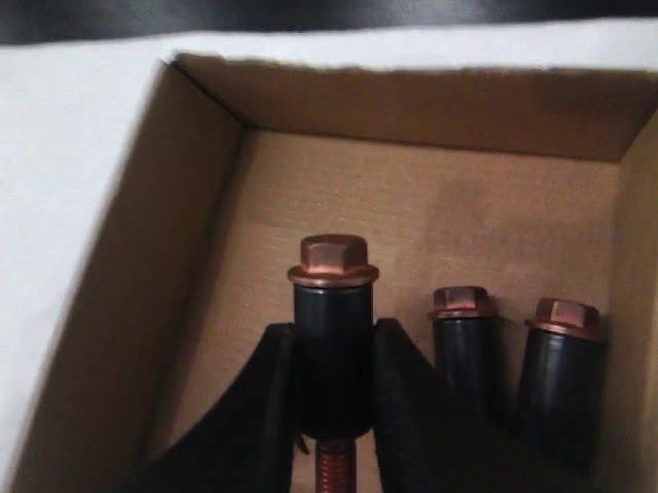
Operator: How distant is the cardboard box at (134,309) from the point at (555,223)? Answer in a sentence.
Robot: The segment joining the point at (555,223) and the cardboard box at (134,309) has a length of 14.9 cm.
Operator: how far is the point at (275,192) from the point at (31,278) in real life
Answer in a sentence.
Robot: A straight line from the point at (31,278) to the point at (275,192) would be 10.2 cm long.
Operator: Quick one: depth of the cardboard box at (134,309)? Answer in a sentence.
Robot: The distance from the camera to the cardboard box at (134,309) is 18.1 cm.
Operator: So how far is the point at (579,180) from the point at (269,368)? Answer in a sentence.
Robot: The vector from the point at (579,180) to the point at (269,368) has a length of 12.6 cm.
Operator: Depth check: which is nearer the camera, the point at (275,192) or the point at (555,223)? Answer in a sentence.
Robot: The point at (275,192) and the point at (555,223) differ in depth, and the closer of them is the point at (555,223).
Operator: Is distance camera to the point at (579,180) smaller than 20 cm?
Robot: yes
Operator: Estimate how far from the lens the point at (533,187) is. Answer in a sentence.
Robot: The point at (533,187) has a depth from the camera of 17.4 cm.
